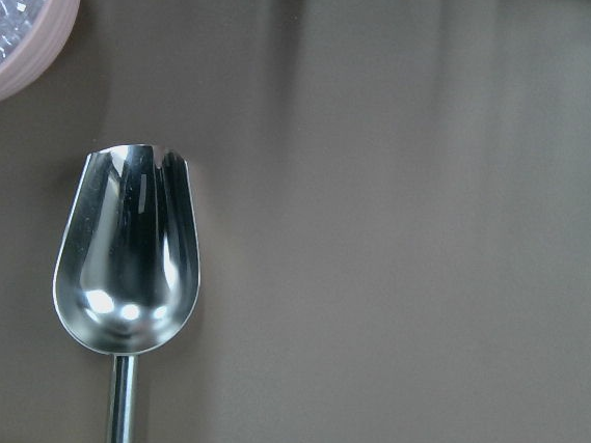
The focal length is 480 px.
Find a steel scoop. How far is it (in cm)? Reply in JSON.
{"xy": [127, 259], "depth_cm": 32.2}
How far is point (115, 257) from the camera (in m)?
0.321
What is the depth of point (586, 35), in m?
0.343
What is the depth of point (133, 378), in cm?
32.3
